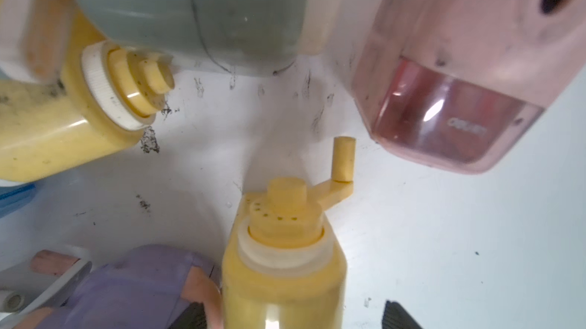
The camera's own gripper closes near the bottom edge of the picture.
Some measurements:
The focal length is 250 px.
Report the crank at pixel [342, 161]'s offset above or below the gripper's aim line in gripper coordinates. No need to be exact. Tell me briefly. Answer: Move the gripper 4 centimetres up.
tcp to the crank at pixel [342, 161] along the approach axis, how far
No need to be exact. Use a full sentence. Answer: Ignoring sideways offset, the crank at pixel [342, 161] is ahead of the fingertips along the gripper's pointing direction by 5 centimetres.
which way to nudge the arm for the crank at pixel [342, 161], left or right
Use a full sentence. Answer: Measured against the claw, the crank at pixel [342, 161] lies right.
